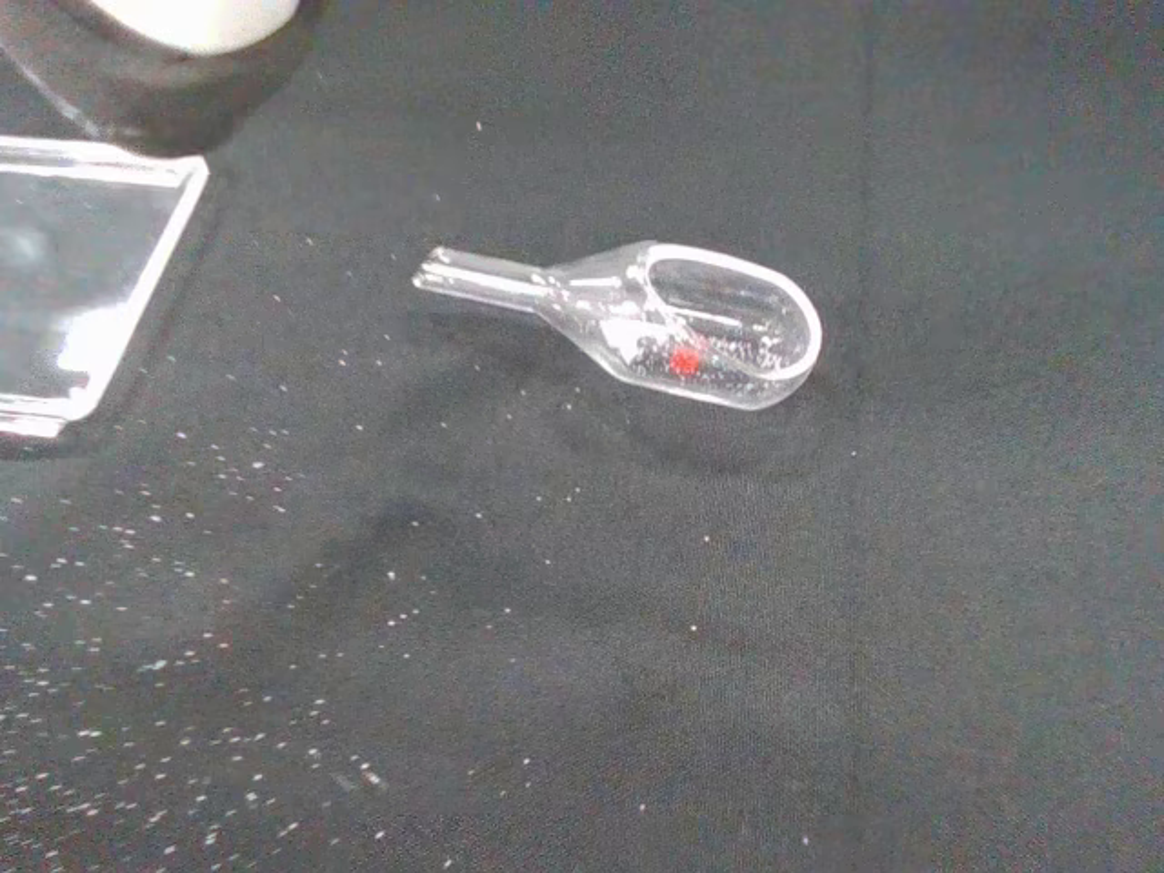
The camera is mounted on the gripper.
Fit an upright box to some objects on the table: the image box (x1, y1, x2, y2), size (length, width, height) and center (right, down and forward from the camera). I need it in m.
1. clear glass scoop: [413, 242, 822, 409], [0.110, 0.037, 0.022], [0.006, -0.033, 0.289] m

